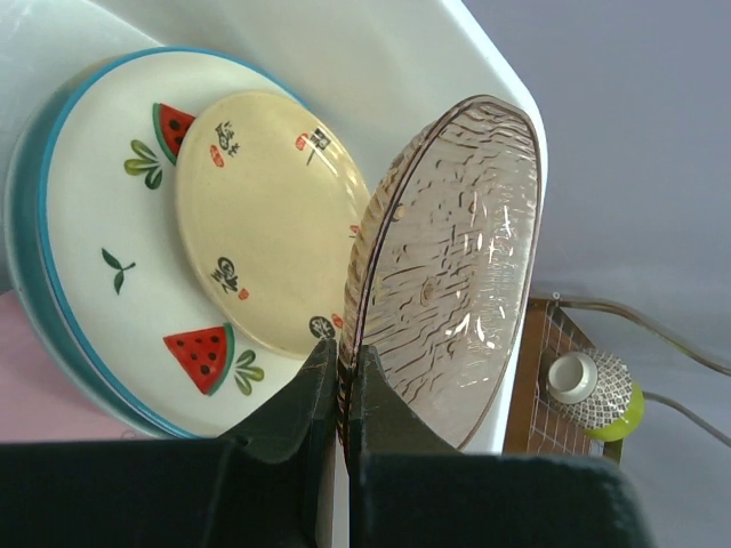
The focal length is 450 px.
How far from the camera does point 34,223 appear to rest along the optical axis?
0.504 ft

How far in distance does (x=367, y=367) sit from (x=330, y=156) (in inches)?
8.11

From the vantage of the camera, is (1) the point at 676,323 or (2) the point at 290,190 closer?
(2) the point at 290,190

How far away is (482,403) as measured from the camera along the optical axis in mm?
204

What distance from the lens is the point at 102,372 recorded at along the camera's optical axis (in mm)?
157

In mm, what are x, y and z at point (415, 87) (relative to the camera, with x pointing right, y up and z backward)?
(25, 111, -259)

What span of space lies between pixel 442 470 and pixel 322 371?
82 mm

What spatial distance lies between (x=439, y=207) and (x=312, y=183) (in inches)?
5.16

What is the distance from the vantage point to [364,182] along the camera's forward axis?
320 mm

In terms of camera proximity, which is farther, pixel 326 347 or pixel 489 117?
pixel 489 117

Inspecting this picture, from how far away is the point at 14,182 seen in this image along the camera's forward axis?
157 millimetres

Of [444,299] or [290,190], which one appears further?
[290,190]

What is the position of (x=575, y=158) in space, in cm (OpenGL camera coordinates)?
(16.5, 9.8, -36.1)

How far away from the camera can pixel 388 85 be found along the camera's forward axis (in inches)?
10.36

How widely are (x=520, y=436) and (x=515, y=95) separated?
411 millimetres

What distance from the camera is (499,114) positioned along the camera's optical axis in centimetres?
16.8

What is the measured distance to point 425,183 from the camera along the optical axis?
15.9cm
